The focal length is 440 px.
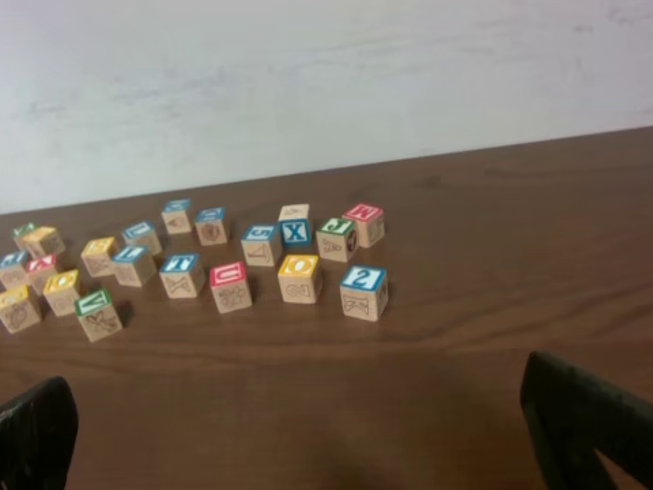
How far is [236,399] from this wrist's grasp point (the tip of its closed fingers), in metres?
0.227

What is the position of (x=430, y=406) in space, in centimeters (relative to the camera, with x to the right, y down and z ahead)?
(6.4, 10.1, 28.3)

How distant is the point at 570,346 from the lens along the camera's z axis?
0.311 meters

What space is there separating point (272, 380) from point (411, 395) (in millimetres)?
95

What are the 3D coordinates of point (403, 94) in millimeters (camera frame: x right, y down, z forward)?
(96, -190, 568)

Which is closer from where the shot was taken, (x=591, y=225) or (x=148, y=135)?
(x=591, y=225)

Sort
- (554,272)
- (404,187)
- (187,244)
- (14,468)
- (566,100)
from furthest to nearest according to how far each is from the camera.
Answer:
(566,100) > (404,187) > (187,244) > (554,272) > (14,468)

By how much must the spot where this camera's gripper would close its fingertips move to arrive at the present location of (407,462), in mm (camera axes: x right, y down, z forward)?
(54, 88, 160)

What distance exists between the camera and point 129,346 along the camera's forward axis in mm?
360

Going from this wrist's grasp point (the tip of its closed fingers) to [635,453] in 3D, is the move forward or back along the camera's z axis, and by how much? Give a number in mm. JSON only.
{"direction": "back", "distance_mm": 25}

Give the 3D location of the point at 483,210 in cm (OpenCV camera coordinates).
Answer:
(16.1, -3.6, 47.3)

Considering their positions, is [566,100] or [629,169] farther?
[566,100]

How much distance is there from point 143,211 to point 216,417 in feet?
1.233

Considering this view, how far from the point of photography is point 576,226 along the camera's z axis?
0.429 m

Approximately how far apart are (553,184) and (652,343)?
0.778 ft

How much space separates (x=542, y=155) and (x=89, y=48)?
58.1cm

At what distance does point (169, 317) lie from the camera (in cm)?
38.6

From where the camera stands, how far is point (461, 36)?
1.755ft

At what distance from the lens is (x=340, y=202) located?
1.740 ft

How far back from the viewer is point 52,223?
23.37 inches

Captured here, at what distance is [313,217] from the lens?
509 mm

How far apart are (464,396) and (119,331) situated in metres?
0.286

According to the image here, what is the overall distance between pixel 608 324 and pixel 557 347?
0.144 feet

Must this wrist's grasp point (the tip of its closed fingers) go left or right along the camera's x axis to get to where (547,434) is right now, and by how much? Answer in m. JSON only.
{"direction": "right", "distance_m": 0.052}

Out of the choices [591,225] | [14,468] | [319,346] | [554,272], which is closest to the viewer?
[14,468]

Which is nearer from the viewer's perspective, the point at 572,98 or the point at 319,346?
the point at 319,346

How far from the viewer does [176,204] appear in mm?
514
